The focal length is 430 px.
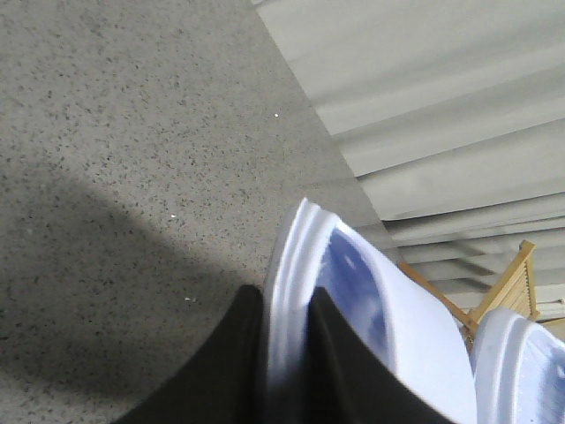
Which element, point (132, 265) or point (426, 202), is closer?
point (132, 265)

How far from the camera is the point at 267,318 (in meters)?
0.10

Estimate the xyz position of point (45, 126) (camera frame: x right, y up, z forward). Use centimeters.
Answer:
(-13.1, 3.7, 24.2)

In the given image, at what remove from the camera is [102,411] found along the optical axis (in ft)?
0.80

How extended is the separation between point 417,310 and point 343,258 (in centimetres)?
3.2

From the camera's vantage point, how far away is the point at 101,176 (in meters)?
0.27

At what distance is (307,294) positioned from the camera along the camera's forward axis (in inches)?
4.06

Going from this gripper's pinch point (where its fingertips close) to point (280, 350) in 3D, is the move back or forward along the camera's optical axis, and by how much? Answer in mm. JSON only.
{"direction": "back", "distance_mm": 23}

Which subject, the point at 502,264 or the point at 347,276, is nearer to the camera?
the point at 347,276

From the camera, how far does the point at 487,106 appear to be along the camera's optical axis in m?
0.66

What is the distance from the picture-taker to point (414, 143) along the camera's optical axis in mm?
714

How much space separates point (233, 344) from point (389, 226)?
960mm

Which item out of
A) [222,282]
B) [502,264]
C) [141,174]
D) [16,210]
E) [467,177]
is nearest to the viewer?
[16,210]

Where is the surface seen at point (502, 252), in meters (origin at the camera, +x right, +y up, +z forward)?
(0.518, -0.136, 1.036)

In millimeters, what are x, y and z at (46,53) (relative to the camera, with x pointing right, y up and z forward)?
(-136, 81, 251)

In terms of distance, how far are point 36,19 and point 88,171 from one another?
9.0 cm

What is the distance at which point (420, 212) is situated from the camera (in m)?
0.91

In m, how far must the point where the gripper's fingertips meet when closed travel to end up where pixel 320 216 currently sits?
0.03

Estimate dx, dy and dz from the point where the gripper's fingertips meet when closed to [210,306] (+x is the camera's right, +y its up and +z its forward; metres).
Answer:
(-0.057, -0.056, 0.229)

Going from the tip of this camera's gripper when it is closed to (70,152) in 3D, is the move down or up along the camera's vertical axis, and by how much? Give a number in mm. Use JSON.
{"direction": "up", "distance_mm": 57}

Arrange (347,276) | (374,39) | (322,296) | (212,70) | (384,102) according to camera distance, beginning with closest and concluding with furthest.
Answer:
1. (322,296)
2. (347,276)
3. (212,70)
4. (374,39)
5. (384,102)

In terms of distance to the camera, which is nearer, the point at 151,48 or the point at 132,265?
the point at 132,265

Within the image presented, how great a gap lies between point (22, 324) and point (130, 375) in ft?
0.25

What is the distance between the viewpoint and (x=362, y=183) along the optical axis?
0.84m

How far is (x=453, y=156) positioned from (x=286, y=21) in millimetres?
404

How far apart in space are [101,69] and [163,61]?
6.9cm

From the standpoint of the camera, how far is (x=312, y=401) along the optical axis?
9.0cm
